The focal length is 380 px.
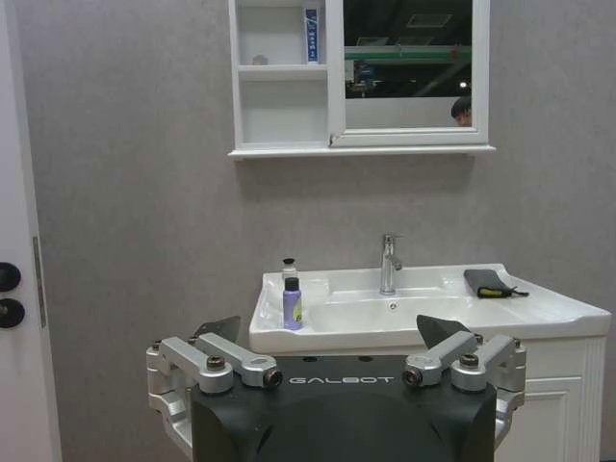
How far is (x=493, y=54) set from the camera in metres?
1.203

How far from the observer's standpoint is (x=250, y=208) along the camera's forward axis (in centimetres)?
121.5

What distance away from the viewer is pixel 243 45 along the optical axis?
115.2 centimetres

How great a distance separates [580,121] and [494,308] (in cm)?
72.9

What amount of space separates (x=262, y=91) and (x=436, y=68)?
0.534 meters

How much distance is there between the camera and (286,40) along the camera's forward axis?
45.58 inches

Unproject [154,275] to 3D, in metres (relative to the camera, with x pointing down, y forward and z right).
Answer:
(0.129, 1.223, -0.505)

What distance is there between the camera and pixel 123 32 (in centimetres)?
113.6

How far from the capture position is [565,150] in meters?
1.253

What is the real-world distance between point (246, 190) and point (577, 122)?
3.672ft

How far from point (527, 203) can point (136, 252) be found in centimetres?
130.9

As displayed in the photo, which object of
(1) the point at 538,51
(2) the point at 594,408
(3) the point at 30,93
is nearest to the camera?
(2) the point at 594,408

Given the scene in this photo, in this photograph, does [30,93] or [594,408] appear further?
[30,93]

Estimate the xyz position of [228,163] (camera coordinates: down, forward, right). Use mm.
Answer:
(-232, 1196, -257)

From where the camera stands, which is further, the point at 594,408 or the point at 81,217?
the point at 81,217

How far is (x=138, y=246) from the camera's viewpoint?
1.209 m

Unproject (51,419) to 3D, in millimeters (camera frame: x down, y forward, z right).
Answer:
(351, 715, -495)

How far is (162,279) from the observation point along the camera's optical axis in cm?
122.6

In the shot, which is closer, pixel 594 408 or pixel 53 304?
pixel 594 408

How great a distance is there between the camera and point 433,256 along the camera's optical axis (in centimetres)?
126.8

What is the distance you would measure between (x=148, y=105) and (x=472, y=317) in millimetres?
1162

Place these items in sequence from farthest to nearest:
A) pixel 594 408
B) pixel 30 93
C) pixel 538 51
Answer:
pixel 538 51 → pixel 30 93 → pixel 594 408

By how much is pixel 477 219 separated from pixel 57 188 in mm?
1366
